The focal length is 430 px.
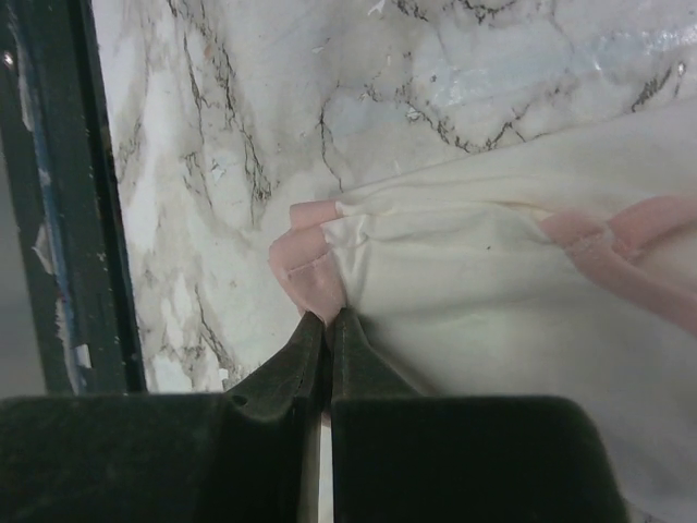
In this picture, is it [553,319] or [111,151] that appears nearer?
[553,319]

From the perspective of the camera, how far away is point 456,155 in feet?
0.41

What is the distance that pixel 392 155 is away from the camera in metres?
0.14

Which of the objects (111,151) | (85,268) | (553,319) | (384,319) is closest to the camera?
(553,319)

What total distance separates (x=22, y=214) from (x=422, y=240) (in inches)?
12.73

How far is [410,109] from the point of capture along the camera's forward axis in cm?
13.1

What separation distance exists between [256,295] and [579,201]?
127 millimetres

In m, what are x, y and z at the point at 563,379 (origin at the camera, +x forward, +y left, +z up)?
(0.114, -0.057, -0.031)

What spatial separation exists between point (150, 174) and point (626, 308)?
0.21m

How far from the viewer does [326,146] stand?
0.15 meters

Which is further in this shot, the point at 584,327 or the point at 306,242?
the point at 306,242

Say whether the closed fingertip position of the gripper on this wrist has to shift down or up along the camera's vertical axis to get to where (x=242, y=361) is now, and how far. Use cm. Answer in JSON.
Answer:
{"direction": "down", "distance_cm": 2.5}

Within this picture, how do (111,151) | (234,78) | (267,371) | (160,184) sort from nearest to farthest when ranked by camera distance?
(267,371)
(234,78)
(160,184)
(111,151)

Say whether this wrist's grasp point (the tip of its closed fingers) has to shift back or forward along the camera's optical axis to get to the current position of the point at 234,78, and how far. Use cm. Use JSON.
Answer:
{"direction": "forward", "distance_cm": 2.3}

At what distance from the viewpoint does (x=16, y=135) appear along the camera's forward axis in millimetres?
299

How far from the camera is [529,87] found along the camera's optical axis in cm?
11.1

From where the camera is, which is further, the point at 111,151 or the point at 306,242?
the point at 111,151

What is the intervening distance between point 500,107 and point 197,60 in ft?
0.44

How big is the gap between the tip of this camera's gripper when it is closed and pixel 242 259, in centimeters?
5.8

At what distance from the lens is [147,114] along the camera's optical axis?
0.21 metres

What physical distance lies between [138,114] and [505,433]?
236 mm

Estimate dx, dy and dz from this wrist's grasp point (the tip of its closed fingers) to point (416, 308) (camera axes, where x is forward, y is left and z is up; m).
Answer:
(-0.015, -0.026, 0.005)

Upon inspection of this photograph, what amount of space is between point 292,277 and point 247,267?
0.04m

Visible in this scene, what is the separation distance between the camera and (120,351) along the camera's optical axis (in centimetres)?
26.6

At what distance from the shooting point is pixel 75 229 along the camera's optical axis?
0.905 feet

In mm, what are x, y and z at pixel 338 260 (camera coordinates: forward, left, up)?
(146, 5, 1)

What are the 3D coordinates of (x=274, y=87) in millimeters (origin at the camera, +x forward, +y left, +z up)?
(161, 29, 66)
